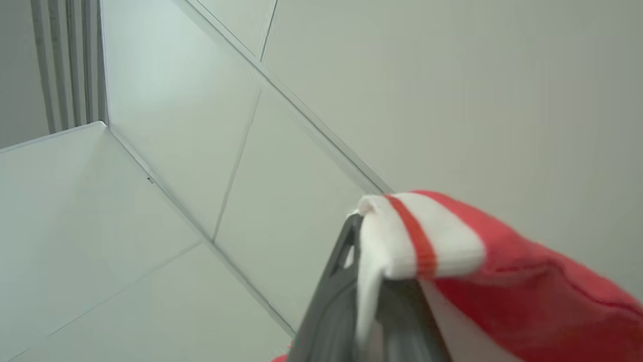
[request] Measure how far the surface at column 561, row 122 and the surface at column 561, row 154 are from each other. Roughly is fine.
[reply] 0.06 meters
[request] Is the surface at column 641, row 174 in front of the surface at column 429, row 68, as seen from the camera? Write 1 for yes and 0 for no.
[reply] 1
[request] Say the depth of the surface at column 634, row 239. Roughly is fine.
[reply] 0.52 meters
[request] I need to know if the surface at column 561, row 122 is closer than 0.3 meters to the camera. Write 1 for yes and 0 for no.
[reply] 0
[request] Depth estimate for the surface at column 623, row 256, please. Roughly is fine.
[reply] 0.54 meters
